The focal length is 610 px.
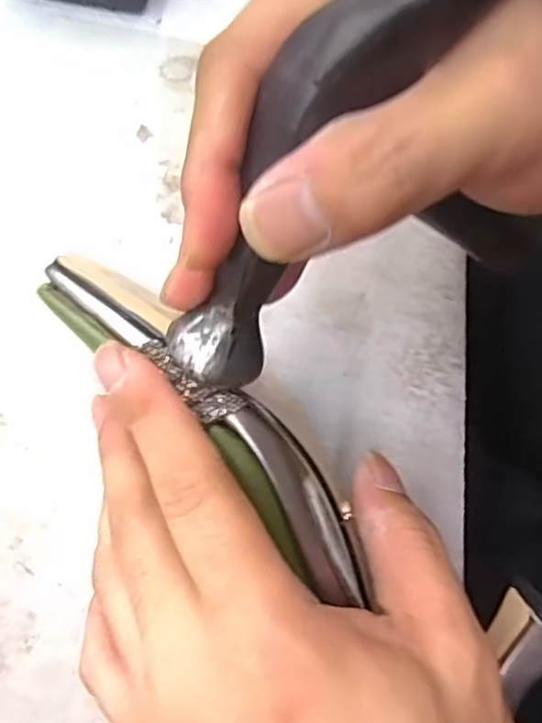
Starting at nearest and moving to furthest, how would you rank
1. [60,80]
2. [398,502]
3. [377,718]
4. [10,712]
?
[377,718]
[398,502]
[10,712]
[60,80]

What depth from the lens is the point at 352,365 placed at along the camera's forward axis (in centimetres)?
26.5

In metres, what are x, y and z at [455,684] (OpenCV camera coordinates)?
(0.044, 0.077, 0.157)

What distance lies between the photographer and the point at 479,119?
0.402 feet

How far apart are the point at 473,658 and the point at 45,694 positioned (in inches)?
6.35

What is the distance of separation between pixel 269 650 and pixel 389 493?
2.74 inches

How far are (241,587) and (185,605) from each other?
20mm

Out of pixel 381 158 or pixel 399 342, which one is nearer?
pixel 381 158

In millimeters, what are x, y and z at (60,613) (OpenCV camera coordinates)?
(-82, 97, 242)

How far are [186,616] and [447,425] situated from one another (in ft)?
0.487

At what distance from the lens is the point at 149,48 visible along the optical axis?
292mm

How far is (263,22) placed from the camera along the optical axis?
136mm

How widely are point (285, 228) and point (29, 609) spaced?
0.194 metres

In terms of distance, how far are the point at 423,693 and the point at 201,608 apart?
54 millimetres

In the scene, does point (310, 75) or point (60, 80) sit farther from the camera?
point (60, 80)

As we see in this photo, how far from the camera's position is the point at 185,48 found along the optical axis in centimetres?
29.2

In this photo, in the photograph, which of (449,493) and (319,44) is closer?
(319,44)

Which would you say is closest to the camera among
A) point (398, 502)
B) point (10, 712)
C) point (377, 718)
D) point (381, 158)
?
point (381, 158)

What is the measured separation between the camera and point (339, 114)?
0.126 m

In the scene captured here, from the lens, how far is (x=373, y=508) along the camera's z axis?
7.48 inches

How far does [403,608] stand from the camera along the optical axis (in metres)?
0.172

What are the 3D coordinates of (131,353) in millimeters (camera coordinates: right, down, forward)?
(-40, -3, 171)

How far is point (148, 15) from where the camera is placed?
29.5 cm
